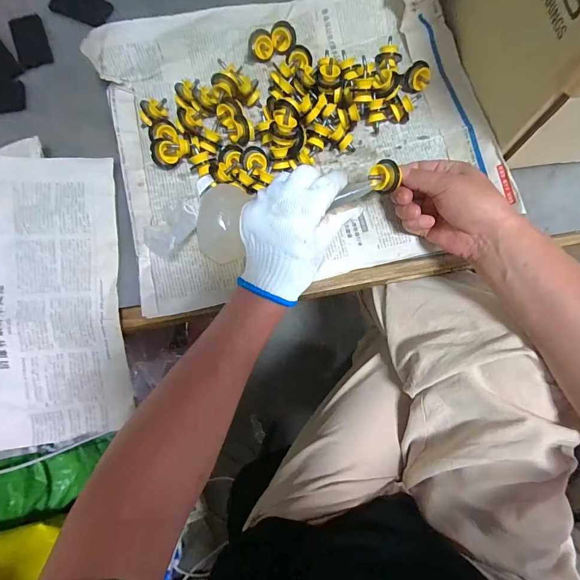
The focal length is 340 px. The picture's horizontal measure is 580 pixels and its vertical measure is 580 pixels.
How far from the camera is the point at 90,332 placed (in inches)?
15.63

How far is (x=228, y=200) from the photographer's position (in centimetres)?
35.4

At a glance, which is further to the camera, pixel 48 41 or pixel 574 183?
pixel 48 41

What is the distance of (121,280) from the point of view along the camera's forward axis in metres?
0.400

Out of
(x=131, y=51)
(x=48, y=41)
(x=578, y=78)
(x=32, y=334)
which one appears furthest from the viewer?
(x=48, y=41)

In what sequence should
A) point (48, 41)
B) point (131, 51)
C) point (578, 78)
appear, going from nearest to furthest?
point (578, 78)
point (131, 51)
point (48, 41)

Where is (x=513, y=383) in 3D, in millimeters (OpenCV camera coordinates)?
(221, 92, 321)

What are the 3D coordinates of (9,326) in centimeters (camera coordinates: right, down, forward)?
(-30.6, 4.0, 38.3)

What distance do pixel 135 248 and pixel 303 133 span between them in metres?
0.243

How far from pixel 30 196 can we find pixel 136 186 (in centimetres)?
11.3

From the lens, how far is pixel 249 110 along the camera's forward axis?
0.444 metres

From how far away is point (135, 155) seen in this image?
0.429m

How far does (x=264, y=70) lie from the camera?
453 mm

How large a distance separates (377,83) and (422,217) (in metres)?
0.187

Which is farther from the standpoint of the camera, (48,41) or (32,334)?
(48,41)

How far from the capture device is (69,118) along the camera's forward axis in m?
0.453

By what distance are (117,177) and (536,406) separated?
0.517 metres

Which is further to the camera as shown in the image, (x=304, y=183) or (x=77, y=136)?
(x=77, y=136)

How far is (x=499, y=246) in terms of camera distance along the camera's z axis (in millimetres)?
306

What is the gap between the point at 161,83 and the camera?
448mm

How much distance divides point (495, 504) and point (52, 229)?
1.831 ft

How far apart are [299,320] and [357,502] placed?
25.55 inches

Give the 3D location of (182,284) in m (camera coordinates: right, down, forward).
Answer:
(-0.124, -0.006, 0.397)
